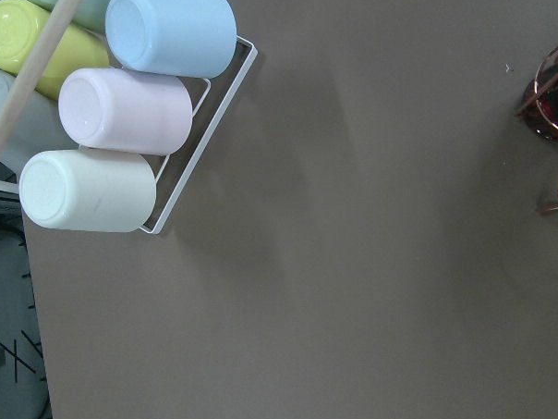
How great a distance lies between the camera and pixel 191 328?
1.490 feet

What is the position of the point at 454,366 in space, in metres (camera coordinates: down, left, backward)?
(0.144, -0.161, -0.389)

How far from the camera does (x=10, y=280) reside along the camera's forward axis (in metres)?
1.395

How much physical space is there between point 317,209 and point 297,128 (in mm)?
87

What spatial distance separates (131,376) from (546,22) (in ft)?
1.789

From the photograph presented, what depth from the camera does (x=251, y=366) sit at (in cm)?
43.5

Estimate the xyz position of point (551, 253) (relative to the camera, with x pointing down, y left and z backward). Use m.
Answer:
(0.040, -0.242, -0.378)

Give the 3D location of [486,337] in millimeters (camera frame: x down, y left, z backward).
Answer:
(115, -188, -385)

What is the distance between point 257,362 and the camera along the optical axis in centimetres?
43.4

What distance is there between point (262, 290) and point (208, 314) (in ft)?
0.212

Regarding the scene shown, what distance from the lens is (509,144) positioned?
0.394 m

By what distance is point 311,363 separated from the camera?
1.380ft

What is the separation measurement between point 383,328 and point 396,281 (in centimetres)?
4.7

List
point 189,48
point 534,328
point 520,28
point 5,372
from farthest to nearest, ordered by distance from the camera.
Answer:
point 5,372
point 520,28
point 534,328
point 189,48

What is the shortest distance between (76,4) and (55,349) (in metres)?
0.368

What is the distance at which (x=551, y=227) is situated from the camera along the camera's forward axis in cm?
38.0

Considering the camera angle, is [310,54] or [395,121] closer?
[395,121]

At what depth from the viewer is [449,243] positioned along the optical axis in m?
0.399

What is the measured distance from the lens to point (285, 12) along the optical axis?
1.506 ft

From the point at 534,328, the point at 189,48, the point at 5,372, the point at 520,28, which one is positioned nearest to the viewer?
the point at 189,48

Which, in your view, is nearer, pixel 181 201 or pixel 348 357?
pixel 348 357

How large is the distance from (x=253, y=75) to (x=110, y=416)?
401 mm

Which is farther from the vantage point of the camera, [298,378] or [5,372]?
[5,372]
